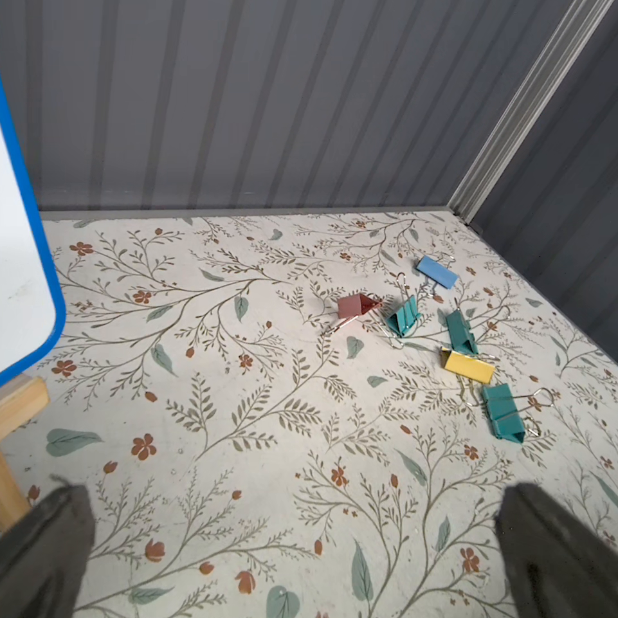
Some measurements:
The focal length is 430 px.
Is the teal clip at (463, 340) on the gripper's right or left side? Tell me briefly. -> Compared with the jaws, the teal clip at (463, 340) is off to the right.
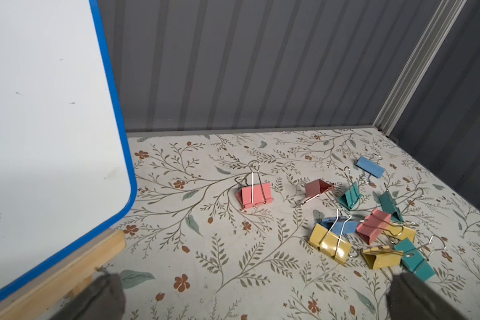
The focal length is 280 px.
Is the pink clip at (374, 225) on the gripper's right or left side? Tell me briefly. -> Compared with the jaws, the pink clip at (374, 225) is off to the right.
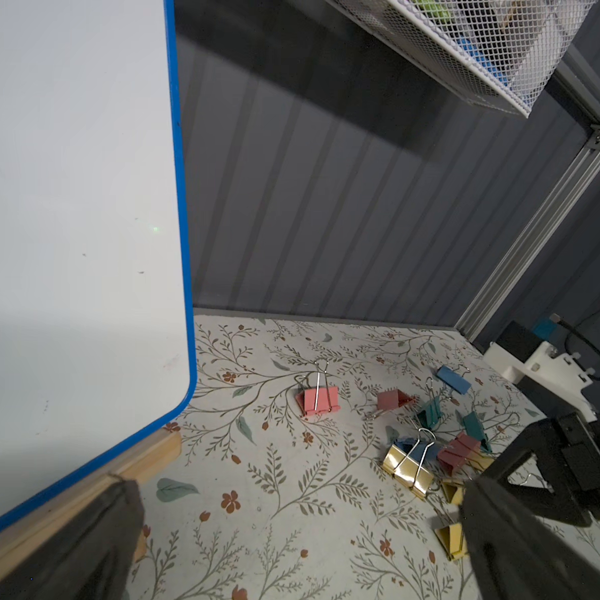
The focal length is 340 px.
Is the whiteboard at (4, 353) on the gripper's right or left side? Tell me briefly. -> Compared with the jaws, the whiteboard at (4, 353) is off to the left.
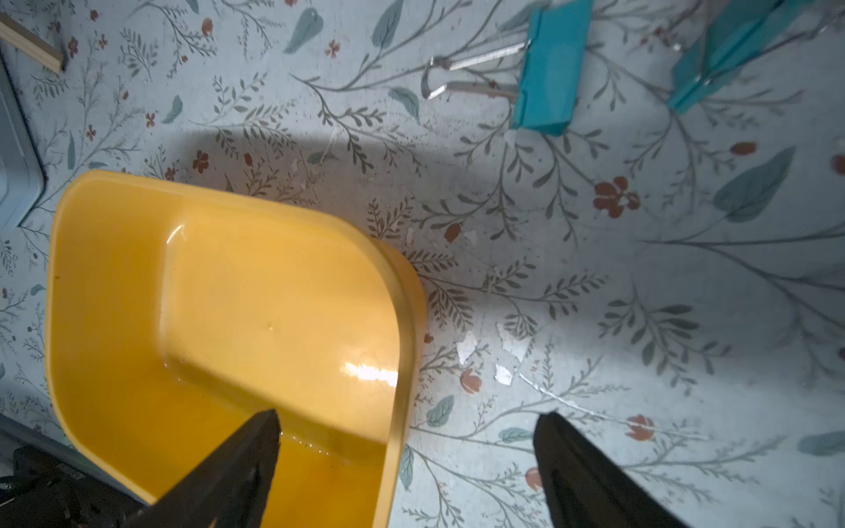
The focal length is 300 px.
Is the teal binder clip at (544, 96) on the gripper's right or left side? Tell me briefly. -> Compared with the jaws, the teal binder clip at (544, 96) is off to the right.
